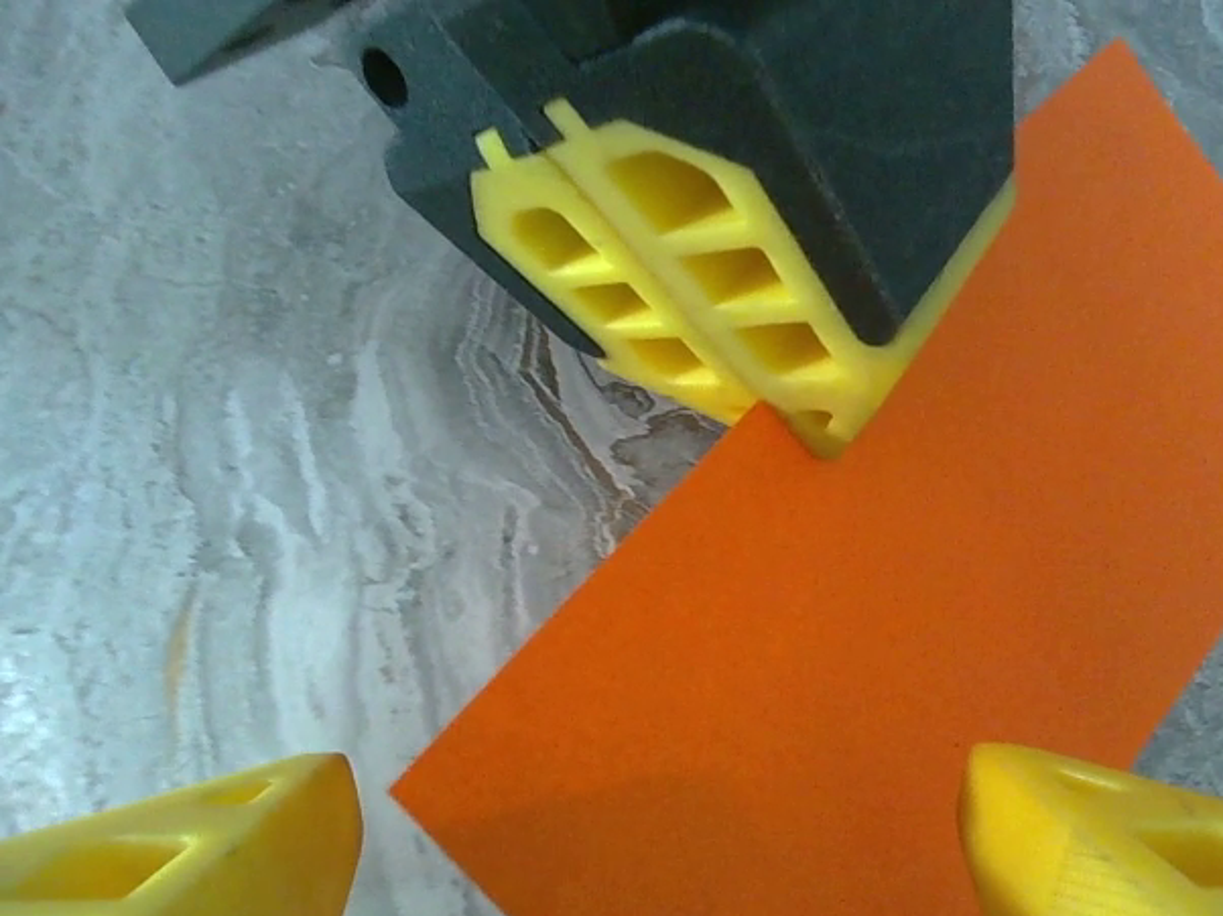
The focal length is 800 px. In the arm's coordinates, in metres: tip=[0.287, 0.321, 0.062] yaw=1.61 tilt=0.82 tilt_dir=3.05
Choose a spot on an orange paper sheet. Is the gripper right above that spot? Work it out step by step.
Orange paper sheet: pixel (701, 780)
Going straight down, the gripper lands at: (652, 789)
Offset right in the picture ≈ 0.007 m
Offset up in the picture ≈ 0.001 m
Picture right, in the arm's axes = (cos(yaw), sin(yaw)) = (cos(1.61), sin(1.61)) = (-0.039, 0.999)
Picture up, in the arm's axes = (-sin(yaw), cos(yaw)) = (-0.999, -0.039)
Move = offset right × picture right + offset up × picture up = 0.007 × (-0.039, 0.999) + 0.001 × (-0.999, -0.039) = (-0.001, 0.007) m
New position = tip + move = (0.287, 0.321) + (-0.001, 0.007) = (0.286, 0.328) m
Length of the move = √((-0.001)² + 0.007²) = 0.007 m
Lined up (within 0.02 m)? 0.007 < 0.02, so yes
